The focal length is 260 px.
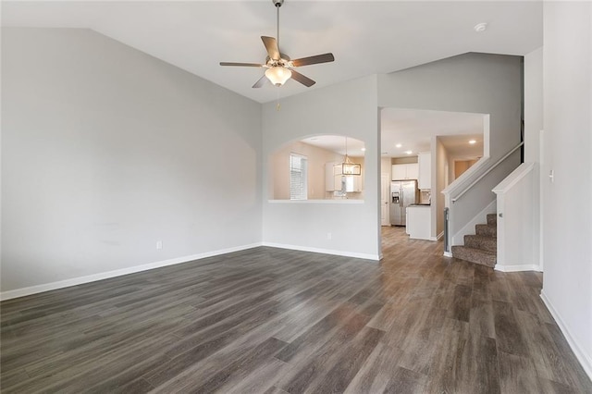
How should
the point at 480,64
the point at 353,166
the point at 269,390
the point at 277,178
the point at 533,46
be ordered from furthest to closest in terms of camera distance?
the point at 353,166 → the point at 277,178 → the point at 480,64 → the point at 533,46 → the point at 269,390

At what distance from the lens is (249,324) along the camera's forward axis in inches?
91.4

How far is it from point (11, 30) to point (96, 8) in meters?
0.96

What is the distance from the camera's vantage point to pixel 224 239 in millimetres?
5301

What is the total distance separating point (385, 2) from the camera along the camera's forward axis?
2.84 meters

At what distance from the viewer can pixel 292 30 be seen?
338 cm

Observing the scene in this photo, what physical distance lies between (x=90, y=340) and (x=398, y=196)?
9.84 m

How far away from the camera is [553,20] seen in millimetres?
2408

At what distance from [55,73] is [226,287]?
3.38m

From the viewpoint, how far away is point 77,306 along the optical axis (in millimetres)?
2732

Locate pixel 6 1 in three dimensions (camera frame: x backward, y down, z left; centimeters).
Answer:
(-266, -198, 293)

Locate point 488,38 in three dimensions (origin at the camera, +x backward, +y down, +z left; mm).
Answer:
(-3490, -2112, -2567)

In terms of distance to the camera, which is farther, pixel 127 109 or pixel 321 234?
pixel 321 234

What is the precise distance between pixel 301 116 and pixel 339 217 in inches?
91.0

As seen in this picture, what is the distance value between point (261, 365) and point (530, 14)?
4543mm

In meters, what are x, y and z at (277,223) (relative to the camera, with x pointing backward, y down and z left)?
(-6.02, 0.61, 0.44)

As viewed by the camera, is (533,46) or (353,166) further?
(353,166)

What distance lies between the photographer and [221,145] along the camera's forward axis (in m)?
5.25

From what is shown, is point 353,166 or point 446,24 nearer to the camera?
point 446,24

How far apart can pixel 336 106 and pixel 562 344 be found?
4.42 m

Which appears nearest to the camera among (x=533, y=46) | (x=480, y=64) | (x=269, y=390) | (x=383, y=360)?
(x=269, y=390)

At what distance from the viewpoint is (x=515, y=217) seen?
154 inches

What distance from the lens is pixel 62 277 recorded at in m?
3.29
